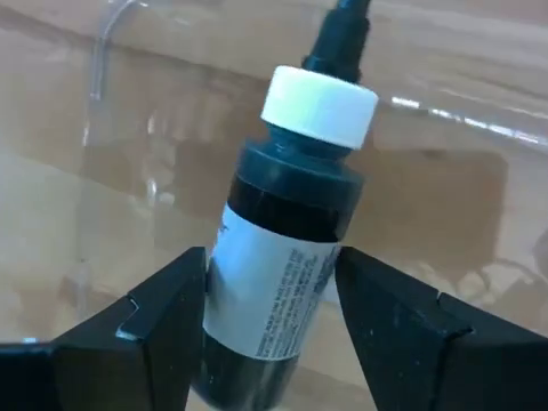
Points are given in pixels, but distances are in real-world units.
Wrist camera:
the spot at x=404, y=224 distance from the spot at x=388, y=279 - 4.6 cm
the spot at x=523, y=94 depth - 11.3 cm
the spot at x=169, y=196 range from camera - 13.2 cm
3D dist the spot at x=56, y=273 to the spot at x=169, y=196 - 6.2 cm
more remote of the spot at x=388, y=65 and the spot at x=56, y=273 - The spot at x=56, y=273
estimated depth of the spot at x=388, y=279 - 8.4 cm
